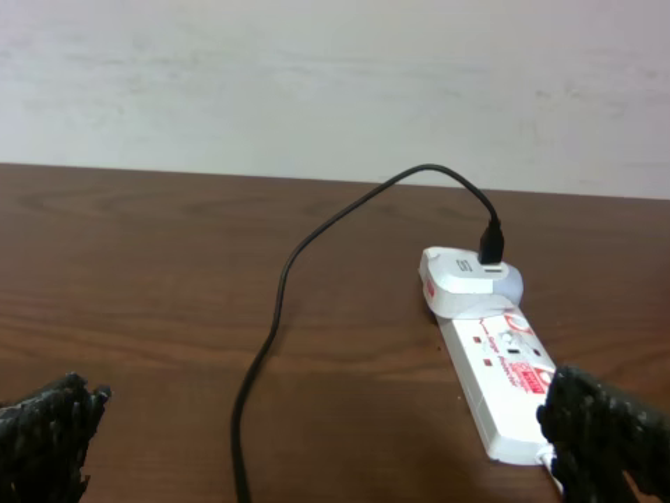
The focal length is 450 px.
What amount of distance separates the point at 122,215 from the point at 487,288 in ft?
1.287

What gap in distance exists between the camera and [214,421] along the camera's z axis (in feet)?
0.933

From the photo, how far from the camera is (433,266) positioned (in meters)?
0.354

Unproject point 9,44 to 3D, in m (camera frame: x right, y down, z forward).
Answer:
(-0.389, -0.248, 0.512)

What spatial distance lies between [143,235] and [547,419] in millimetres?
447

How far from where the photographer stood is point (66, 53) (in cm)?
52.0

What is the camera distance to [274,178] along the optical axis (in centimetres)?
61.8

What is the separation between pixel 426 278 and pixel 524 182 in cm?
35.2

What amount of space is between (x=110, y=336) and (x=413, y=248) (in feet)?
0.996

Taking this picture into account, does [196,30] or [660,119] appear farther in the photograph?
[660,119]

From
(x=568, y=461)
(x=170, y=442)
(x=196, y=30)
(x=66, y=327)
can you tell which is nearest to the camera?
(x=568, y=461)

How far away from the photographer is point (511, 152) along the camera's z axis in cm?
61.5

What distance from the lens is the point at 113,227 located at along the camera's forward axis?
476mm

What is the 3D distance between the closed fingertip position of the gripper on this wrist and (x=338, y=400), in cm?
22.4

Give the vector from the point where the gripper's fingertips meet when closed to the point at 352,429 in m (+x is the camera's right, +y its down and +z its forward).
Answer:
(0.017, 0.079, 0.195)

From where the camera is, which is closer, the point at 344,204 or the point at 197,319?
the point at 197,319

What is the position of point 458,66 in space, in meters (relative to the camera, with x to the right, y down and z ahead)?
(0.148, -0.223, 0.552)

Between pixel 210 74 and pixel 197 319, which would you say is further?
pixel 210 74

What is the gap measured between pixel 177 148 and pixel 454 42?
0.368 m

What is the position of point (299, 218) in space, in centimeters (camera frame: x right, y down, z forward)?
(-4.2, -3.8, 52.4)

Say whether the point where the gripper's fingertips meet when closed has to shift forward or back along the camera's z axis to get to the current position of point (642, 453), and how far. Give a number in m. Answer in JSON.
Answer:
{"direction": "back", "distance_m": 0.024}

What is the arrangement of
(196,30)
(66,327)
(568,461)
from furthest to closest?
1. (196,30)
2. (66,327)
3. (568,461)

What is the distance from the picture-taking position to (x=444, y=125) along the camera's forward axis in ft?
1.936

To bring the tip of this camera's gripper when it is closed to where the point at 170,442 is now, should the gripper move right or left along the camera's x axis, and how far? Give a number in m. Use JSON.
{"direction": "left", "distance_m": 0.094}

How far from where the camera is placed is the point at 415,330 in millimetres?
375

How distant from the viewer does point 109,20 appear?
0.504 m

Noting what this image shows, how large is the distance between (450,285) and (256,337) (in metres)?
0.153
